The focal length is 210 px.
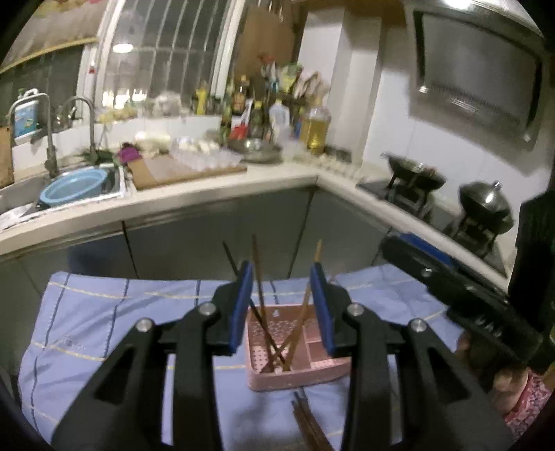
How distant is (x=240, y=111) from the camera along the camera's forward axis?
3.498 ft

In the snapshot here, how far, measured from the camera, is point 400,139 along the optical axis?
1.035 meters

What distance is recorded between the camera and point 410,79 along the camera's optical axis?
761mm

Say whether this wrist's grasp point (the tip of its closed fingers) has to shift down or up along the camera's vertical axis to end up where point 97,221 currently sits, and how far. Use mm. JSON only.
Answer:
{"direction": "up", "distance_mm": 29}

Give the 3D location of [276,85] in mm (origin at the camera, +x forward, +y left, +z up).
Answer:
(946, 24, 691)

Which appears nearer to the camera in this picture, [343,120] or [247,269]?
[247,269]

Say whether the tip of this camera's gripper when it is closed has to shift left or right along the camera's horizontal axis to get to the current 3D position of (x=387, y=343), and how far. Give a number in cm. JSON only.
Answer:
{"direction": "right", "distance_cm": 3.8}

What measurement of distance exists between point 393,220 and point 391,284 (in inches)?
10.42

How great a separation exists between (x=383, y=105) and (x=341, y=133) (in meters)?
0.325

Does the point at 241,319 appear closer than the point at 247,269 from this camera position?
Yes

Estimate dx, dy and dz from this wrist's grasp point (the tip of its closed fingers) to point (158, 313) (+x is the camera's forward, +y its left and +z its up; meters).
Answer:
(0.185, 0.222, -0.135)

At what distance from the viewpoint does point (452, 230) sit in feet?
2.086

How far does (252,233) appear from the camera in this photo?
791 millimetres

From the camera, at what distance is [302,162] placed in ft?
3.268

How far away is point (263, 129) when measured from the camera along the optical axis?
3.373ft

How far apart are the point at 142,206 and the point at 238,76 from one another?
947 mm

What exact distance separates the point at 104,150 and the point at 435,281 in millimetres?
1009

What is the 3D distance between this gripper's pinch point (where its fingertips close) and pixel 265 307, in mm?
159

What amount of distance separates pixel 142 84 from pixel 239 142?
2.200ft

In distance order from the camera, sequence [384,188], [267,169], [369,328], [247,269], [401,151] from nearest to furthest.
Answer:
[369,328] < [247,269] < [267,169] < [384,188] < [401,151]

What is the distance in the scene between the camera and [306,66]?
1.072 m

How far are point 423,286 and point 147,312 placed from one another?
2.317 ft

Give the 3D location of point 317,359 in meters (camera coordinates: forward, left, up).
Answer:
(0.294, -0.060, -0.231)

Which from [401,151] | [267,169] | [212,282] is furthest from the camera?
[401,151]

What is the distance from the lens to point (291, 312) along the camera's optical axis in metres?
0.282

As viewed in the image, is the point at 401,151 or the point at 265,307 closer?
the point at 265,307

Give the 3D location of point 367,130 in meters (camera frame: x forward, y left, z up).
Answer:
(1.152, -0.531, 0.544)
